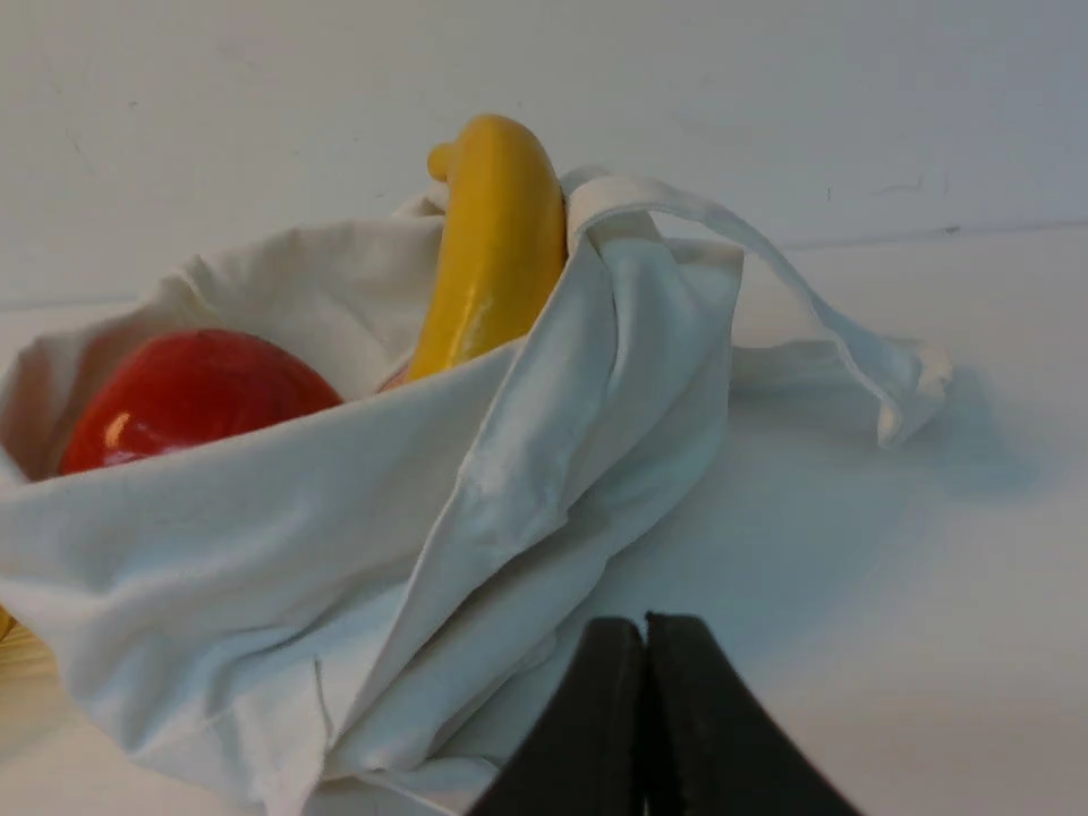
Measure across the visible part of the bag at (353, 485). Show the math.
Actual size ~ 22.5 cm
Edges: (86, 711), (696, 197)
Size in pixels = sqrt((696 - 86)**2 + (711 - 197)**2) = 798 px
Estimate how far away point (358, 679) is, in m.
0.259
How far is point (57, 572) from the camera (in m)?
0.237
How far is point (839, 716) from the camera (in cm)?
30.1
